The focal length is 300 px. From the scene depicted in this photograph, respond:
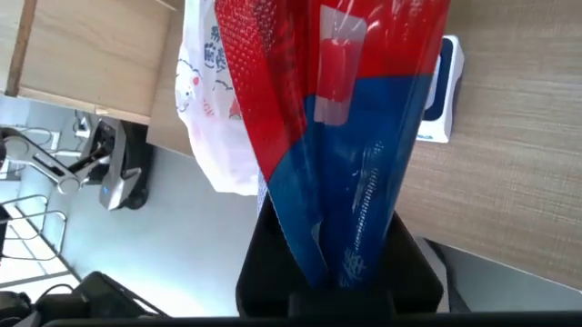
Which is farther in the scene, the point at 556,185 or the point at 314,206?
the point at 556,185

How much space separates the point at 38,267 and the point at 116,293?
2.691 metres

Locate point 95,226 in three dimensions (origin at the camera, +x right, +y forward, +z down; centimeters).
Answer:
(-153.8, 232.8, 52.3)

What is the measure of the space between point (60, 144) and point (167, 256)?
1.707 m

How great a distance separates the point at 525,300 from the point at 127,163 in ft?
6.301

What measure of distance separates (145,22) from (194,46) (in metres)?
0.403

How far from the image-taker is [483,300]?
2.972 ft

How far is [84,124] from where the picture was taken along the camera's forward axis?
2.408 m

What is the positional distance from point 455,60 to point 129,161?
1.846 metres

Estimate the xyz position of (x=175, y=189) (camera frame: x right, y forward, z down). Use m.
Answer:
(-0.706, 1.826, 0.177)

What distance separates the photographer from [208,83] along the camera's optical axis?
46.1 cm

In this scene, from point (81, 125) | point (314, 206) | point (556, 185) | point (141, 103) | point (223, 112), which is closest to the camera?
point (314, 206)

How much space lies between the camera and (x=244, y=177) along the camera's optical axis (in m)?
0.428

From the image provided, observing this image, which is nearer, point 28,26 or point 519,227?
point 519,227

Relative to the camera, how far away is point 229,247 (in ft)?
5.054

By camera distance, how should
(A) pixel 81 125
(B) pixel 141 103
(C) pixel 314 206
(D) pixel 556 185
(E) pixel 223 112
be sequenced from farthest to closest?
(A) pixel 81 125, (B) pixel 141 103, (E) pixel 223 112, (D) pixel 556 185, (C) pixel 314 206

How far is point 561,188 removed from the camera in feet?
0.990

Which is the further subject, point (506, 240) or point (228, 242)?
point (228, 242)

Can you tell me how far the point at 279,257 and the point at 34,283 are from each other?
3133mm

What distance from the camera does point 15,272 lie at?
236.0 centimetres

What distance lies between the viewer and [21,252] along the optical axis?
2.542 meters

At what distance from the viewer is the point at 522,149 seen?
12.70 inches

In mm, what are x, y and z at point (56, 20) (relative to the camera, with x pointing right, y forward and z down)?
(-451, 571, -271)
